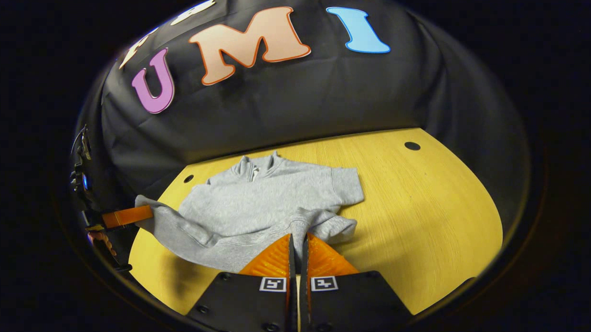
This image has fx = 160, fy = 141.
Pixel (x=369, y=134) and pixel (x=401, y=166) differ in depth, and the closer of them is pixel (x=401, y=166).
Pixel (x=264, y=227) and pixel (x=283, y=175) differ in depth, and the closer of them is pixel (x=264, y=227).
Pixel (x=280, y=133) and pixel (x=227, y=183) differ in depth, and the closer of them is pixel (x=227, y=183).
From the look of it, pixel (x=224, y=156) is fifty-eight centimetres from the camera.
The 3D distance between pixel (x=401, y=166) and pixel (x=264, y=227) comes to thirty-five centimetres.
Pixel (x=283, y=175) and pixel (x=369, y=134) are thirty-five centimetres apart.
